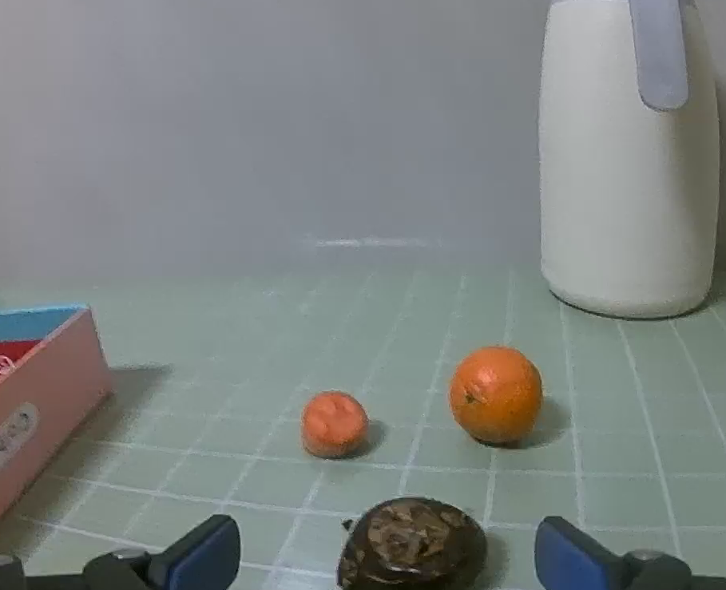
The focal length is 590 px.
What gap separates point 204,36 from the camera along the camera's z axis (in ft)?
1.722

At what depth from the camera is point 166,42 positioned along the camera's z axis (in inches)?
21.15

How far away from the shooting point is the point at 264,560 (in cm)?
20.5

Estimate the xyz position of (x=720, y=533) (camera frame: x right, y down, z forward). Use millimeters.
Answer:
(136, 86, 182)

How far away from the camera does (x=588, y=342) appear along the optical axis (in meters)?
0.346

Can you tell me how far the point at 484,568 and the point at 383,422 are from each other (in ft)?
0.360

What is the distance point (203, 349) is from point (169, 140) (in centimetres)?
27.5

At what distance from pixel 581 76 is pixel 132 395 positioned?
33.9 centimetres

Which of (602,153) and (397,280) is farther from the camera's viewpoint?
(397,280)

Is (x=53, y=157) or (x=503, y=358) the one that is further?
(x=53, y=157)

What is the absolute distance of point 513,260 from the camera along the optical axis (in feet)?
1.672

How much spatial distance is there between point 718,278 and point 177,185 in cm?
51.4

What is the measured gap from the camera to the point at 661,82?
27.2cm

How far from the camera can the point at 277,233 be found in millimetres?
572

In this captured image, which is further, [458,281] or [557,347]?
[458,281]

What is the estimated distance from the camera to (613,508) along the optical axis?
207 mm

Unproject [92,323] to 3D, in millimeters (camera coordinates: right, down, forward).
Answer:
(-163, 13, 333)

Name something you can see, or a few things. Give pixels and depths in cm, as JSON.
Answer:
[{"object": "dark brown wrinkled fruit", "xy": [411, 567], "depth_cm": 16.4}]
